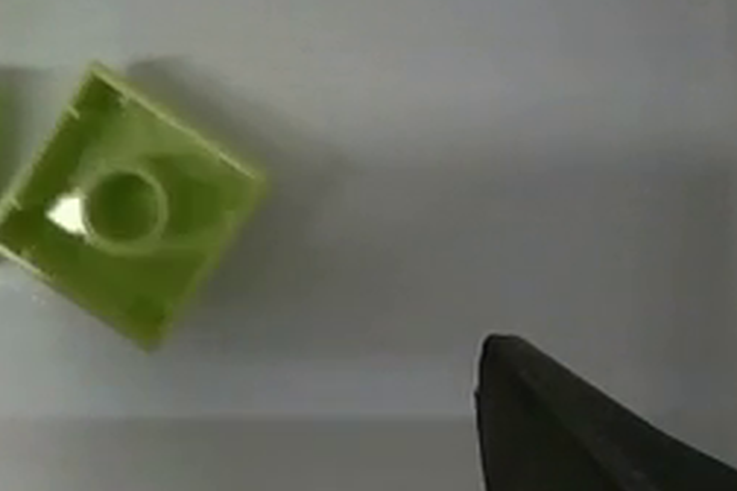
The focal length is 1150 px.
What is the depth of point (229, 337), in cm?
19.1
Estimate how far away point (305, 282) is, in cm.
18.9
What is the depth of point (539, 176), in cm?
18.5
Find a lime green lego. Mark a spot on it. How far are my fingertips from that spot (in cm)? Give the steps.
Where the fingertips would meet: at (199, 361), depth ≈ 14.9 cm
Lime green lego: at (133, 206), depth ≈ 17.1 cm
Ahead = object depth - fingertip depth = 17.1 - 14.9 = 2.2 cm
Right of the fingertips ≈ -1.1 cm
Down from the fingertips ≈ -2.0 cm
Straight-line distance = √(ahead² + right² + down²) = √(2.2² + (-1.1)² + (-2.0)²) = 3.2 cm
